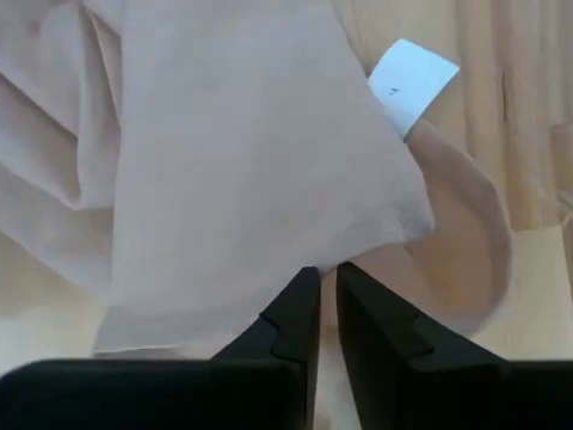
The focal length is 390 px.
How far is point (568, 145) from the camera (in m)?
0.14
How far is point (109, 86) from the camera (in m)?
0.17
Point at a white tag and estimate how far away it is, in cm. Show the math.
Pixel: (414, 84)
Endpoints: (383, 109), (430, 51)
Apparent size = sqrt((430 - 383)^2 + (109 - 51)^2) = 75 px
Physical size ≈ 2.9 cm
Depth = focal length * physical size / apparent size = 390 * 2.9 / 75 = 15.1 cm
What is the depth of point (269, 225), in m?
0.15
